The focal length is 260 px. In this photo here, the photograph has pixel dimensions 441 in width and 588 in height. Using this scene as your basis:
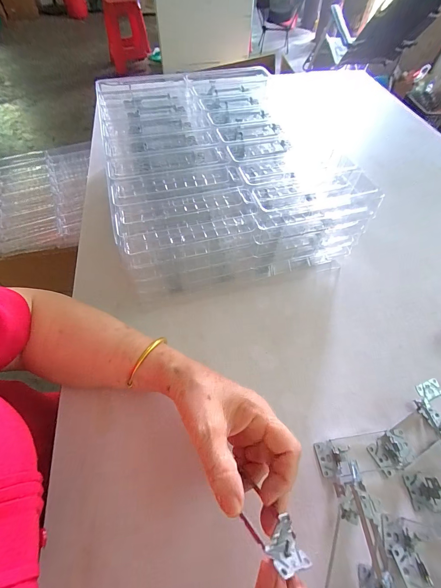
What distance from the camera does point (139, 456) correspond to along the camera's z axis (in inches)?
11.62

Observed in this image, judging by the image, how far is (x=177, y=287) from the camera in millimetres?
397

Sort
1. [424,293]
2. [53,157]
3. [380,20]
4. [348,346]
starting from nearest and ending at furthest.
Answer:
[348,346]
[424,293]
[53,157]
[380,20]

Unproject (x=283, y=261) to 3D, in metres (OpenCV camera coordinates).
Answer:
(0.100, -0.052, 0.416)

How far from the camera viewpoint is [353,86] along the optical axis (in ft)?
2.664

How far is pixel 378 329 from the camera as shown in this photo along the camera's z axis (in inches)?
15.30

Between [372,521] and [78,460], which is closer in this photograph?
[372,521]

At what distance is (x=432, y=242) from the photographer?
48.2cm

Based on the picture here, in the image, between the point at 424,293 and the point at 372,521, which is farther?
the point at 424,293

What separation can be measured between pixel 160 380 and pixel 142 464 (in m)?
0.101

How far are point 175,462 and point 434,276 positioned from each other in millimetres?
485

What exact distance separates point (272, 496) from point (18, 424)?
0.223 meters

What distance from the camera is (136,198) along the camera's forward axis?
1.202ft

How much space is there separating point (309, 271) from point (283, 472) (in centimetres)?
30.3

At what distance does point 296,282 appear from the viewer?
0.423 meters

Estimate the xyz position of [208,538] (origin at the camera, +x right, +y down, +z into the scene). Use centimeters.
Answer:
(-1.2, 24.2, 26.0)

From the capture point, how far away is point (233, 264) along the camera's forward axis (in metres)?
0.380

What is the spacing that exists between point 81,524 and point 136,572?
0.069 m

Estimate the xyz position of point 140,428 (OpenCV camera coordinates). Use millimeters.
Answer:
(-94, 159, 310)

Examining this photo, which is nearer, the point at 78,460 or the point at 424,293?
the point at 78,460

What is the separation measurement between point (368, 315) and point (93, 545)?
435mm

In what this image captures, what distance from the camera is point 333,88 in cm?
85.7

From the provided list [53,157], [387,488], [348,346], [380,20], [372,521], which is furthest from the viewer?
[380,20]
